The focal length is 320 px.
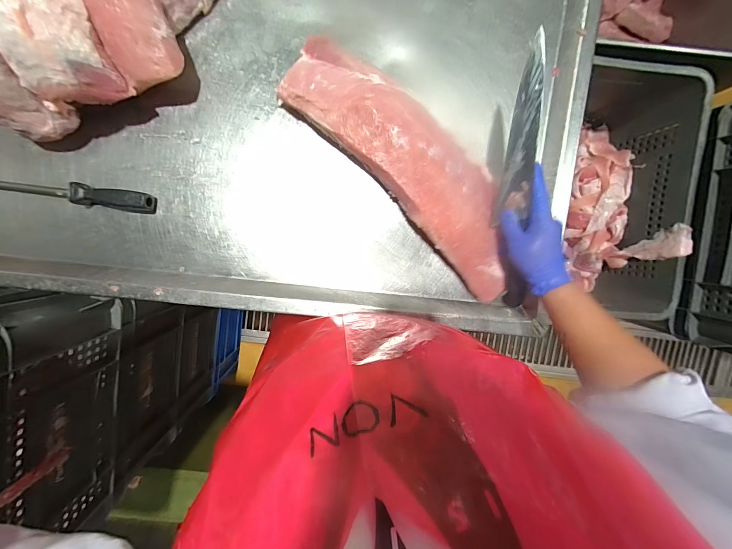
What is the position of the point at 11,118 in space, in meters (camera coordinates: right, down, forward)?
(-0.512, -0.225, 0.457)

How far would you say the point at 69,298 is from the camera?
591 mm

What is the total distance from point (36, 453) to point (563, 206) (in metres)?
0.953

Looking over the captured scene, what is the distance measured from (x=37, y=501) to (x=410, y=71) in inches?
36.76

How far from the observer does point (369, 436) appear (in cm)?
22.6

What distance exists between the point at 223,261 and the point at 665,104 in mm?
996

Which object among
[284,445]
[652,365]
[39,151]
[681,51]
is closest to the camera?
[284,445]

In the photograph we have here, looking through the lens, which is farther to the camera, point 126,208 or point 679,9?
point 679,9

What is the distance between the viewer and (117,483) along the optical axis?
70.1 centimetres

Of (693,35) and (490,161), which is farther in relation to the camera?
(693,35)

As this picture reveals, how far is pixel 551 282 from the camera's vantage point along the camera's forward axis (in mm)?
424

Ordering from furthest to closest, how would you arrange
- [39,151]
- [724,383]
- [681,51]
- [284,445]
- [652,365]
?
[724,383] > [681,51] > [39,151] > [652,365] > [284,445]

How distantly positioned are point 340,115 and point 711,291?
820 mm

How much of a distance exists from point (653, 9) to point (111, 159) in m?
1.581

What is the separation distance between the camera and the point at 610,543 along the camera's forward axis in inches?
5.90

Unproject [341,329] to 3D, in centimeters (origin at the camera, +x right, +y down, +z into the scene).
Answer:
(-3.0, 6.8, 39.2)

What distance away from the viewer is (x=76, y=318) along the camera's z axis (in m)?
0.554

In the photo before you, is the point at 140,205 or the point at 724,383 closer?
the point at 140,205

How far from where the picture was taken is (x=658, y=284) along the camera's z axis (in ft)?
2.341

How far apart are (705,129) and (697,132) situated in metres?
0.012

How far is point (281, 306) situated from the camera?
0.548 m

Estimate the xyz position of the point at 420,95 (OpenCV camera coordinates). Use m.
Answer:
(0.092, -0.305, 0.539)

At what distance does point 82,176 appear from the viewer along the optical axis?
0.542m
